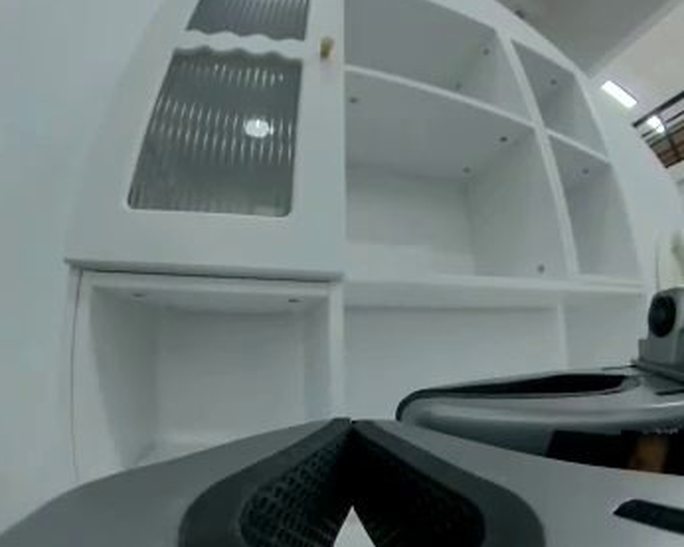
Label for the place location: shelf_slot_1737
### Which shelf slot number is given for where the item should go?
The item should go in shelf slot 1737.

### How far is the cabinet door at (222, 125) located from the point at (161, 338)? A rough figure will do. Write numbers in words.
Fourteen inches

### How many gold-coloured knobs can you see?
One

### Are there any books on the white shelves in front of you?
No, the shelves have no books on them.

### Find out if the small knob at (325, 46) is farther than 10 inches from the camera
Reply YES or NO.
YES

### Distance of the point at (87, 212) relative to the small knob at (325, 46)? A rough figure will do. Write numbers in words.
Fourteen inches

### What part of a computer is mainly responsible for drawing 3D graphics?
The graphics card (GPU)

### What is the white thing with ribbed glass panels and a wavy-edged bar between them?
A cabinet door

